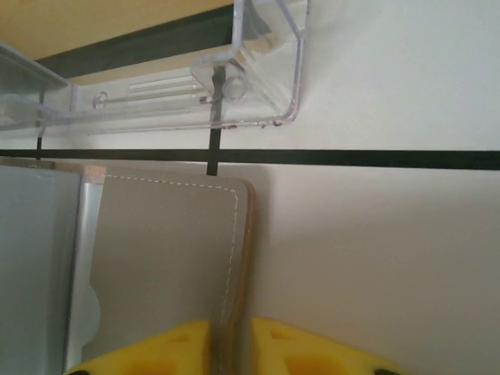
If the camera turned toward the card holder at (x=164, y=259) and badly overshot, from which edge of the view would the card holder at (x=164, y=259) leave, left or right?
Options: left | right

right

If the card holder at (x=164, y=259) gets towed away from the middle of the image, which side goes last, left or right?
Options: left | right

right

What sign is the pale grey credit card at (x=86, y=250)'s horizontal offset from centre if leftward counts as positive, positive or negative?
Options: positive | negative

positive

